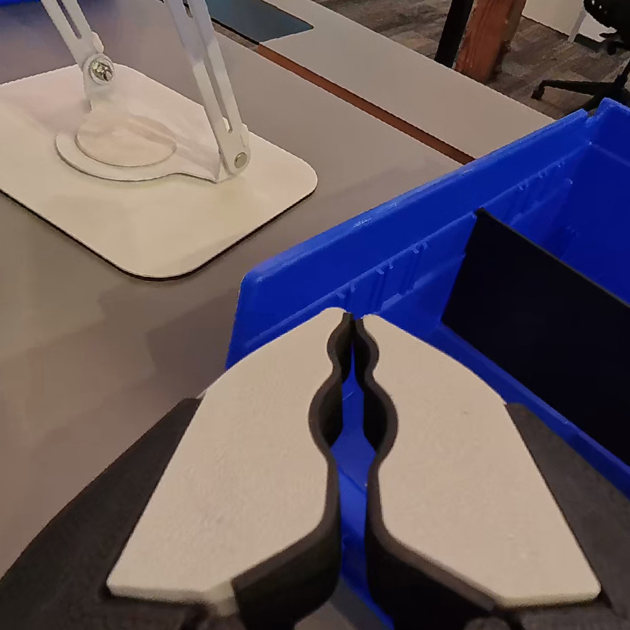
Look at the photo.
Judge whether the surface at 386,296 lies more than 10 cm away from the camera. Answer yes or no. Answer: yes
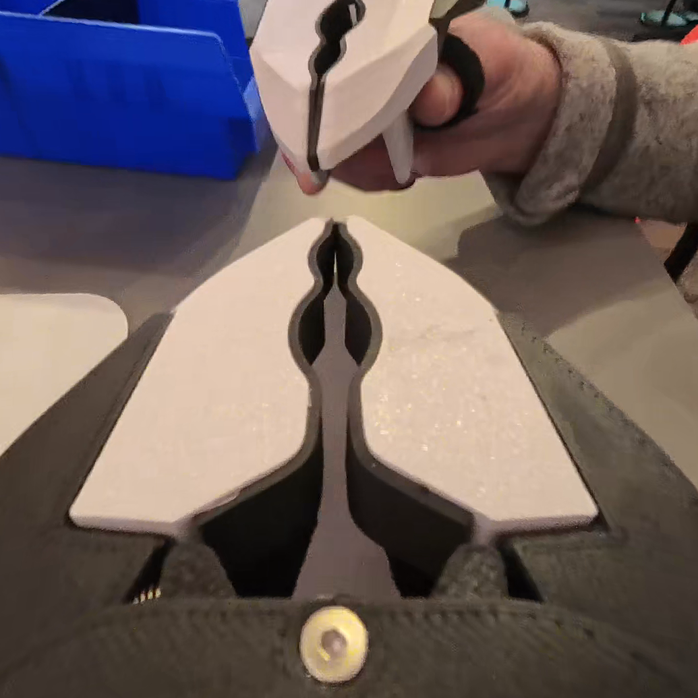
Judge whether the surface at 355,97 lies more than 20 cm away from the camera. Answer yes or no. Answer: no
